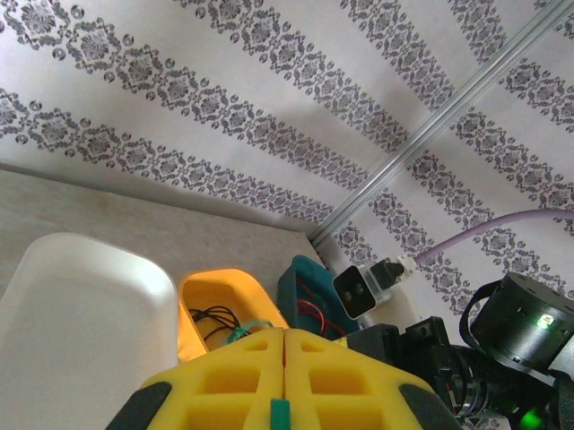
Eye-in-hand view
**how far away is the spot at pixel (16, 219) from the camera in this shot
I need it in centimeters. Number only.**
42.9

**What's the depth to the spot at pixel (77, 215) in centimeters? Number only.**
49.7

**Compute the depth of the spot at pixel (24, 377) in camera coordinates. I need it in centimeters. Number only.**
32.3

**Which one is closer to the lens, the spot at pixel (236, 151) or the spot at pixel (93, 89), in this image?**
spot at pixel (93, 89)

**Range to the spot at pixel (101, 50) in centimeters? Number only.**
43.4

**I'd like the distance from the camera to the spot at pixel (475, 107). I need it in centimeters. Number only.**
80.1

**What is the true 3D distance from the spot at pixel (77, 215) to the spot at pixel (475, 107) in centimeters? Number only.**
83.4

